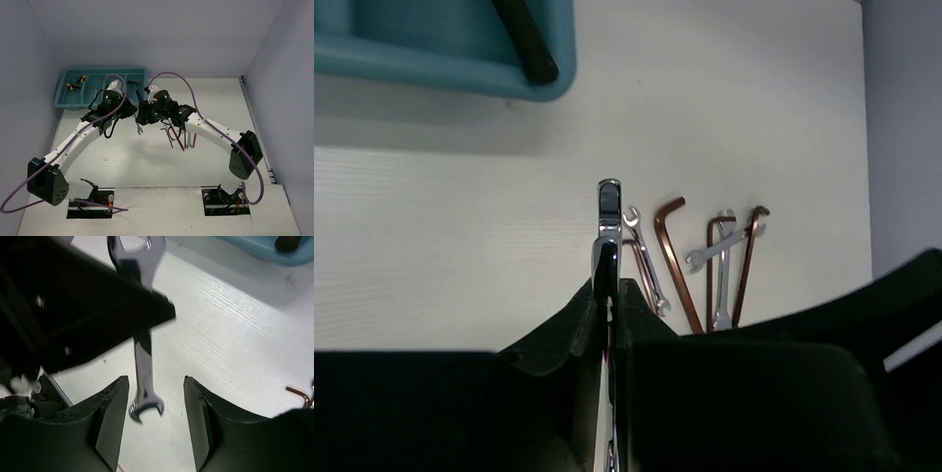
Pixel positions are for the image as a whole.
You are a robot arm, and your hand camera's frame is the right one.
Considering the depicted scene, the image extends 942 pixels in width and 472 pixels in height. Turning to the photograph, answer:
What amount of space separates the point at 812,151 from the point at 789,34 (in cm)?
17.0

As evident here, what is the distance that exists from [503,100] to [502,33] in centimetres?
5.1

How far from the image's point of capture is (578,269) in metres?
0.36

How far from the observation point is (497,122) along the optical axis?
0.32 meters

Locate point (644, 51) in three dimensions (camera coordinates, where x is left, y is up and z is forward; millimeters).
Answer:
(-21, 200, 400)

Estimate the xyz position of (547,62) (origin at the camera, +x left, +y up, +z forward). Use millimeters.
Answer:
(47, 109, 231)

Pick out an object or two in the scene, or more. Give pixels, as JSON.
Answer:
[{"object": "silver wrench", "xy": [607, 222]}]

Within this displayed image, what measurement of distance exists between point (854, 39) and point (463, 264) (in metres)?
0.71

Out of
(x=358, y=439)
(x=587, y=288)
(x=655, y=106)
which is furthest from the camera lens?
(x=655, y=106)

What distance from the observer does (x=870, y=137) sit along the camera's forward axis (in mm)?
697

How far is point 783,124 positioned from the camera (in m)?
0.53

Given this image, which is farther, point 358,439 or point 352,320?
point 352,320

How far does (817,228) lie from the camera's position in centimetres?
57.0

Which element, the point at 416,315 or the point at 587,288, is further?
the point at 416,315

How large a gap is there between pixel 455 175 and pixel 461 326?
11.8cm

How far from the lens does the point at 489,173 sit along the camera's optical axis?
31.4 centimetres

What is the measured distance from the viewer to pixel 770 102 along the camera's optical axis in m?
0.51

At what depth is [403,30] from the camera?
26.4cm
